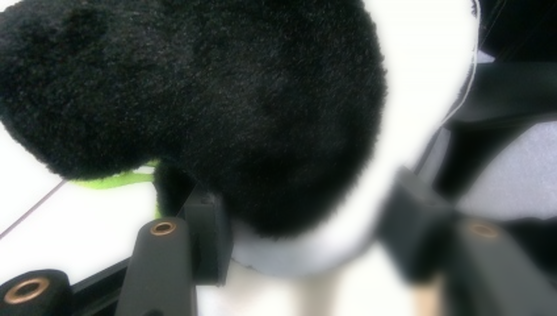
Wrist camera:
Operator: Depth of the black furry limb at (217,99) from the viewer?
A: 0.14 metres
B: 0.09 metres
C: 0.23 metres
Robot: B
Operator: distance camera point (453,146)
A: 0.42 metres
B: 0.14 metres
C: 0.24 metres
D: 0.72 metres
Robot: A
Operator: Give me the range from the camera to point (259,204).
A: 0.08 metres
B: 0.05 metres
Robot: A
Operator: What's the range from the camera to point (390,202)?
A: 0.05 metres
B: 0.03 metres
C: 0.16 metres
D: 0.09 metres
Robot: D
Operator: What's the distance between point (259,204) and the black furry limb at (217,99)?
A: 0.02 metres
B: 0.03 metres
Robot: B
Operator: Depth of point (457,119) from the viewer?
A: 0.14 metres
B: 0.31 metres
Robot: B
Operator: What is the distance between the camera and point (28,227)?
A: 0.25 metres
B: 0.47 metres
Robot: A
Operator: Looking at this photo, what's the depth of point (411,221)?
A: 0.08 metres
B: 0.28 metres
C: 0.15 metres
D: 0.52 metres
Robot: A
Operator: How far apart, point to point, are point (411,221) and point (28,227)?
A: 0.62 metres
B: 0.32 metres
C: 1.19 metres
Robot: B
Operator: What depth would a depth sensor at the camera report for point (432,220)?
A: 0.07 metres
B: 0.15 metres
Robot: A
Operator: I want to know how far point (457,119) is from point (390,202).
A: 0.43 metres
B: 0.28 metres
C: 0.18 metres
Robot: B
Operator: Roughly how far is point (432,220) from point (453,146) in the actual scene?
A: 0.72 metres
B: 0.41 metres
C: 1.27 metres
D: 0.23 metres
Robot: B
